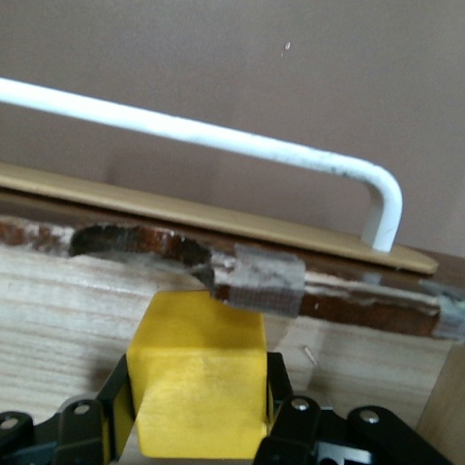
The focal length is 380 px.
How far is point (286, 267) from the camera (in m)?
0.107
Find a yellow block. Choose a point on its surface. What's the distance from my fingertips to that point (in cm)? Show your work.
Where the fingertips would meet: pixel (201, 370), depth ≈ 16.4 cm
Yellow block: pixel (197, 354), depth ≈ 12.7 cm
Ahead = object depth − fingertip depth = 12.7 − 16.4 = -3.7 cm
Right of the fingertips ≈ 0.1 cm
Down from the fingertips ≈ -1.9 cm
Straight-line distance = √(ahead² + right² + down²) = √((-3.7)² + 0.1² + (-1.9)²) = 4.2 cm
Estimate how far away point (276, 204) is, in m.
0.287
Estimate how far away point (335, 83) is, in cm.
26.0
